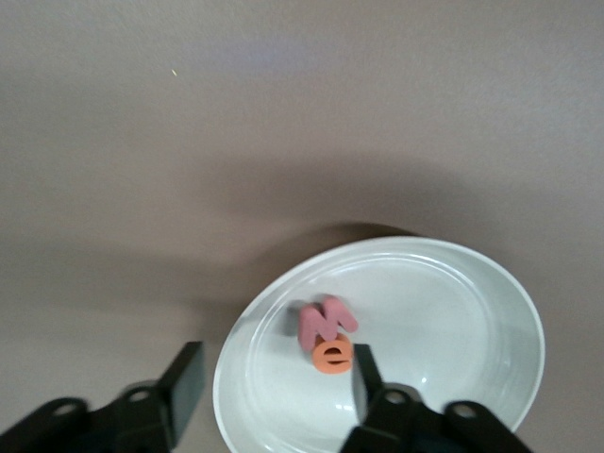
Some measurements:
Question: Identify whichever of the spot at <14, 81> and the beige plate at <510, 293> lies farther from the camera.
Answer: beige plate at <510, 293>

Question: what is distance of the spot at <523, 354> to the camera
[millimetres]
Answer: 226

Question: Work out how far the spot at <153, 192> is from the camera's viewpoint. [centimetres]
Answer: 19.2

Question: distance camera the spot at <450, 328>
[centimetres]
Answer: 22.9

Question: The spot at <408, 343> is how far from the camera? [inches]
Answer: 9.1

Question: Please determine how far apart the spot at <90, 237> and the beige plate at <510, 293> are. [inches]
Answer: 9.3

